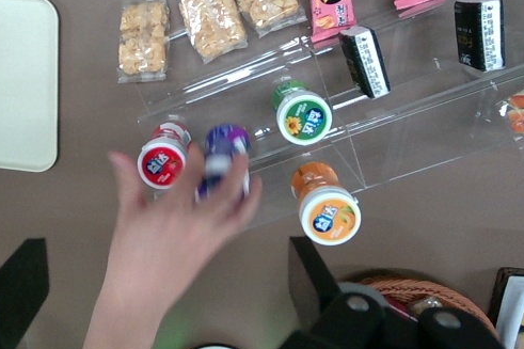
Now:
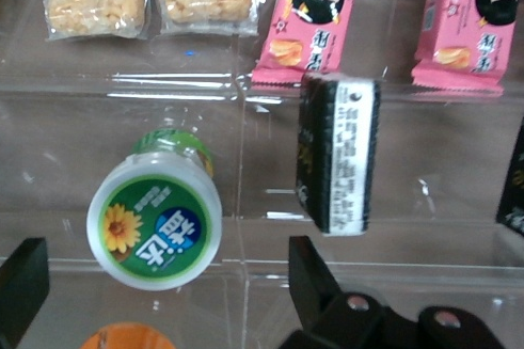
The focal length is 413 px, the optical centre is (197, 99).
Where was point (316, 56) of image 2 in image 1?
[341, 18]
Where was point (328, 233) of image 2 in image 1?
[374, 98]
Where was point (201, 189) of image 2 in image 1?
[317, 99]
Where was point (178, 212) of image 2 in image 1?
[312, 110]
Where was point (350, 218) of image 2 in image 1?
[381, 88]
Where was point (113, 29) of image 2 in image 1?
[234, 46]
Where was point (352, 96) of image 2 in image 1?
[362, 39]
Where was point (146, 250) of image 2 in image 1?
[305, 129]
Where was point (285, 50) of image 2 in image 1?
[324, 22]
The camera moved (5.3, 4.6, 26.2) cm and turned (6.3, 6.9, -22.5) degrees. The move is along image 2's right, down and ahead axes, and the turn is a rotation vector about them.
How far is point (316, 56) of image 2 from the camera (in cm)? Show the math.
Same point in image 1: (341, 18)
Lens distortion: small
Corrected for the turn = (341, 18) rotated by (-6.3, -6.9, 22.5) degrees = (298, 114)
Disparity in y = 114 − 56 = 58 px
Pixels from centre = 114 − 99 = 15 px
Depth = (focal length × move down − pixels from centre × move ahead) ÷ disparity = (413 × 4.6 − 15 × 26.2) ÷ 58 = (1899.8 − 393) ÷ 58 = 1506.8 ÷ 58 = 26.0 cm
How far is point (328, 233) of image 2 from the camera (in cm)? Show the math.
Same point in image 1: (374, 98)
Lens distortion: small
Corrected for the turn = (374, 98) rotated by (-6.3, -6.9, 22.5) degrees = (300, 198)
Disparity in y = 198 − 233 = -35 px
Pixels from centre = 198 − 99 = 99 px
Depth = (focal length × move down − pixels from centre × move ahead) ÷ disparity = (413 × 4.6 − 99 × 26.2) ÷ (-35) = (1899.8 − 2593.8) ÷ (-35) = -694 ÷ (-35) = 19.8 cm
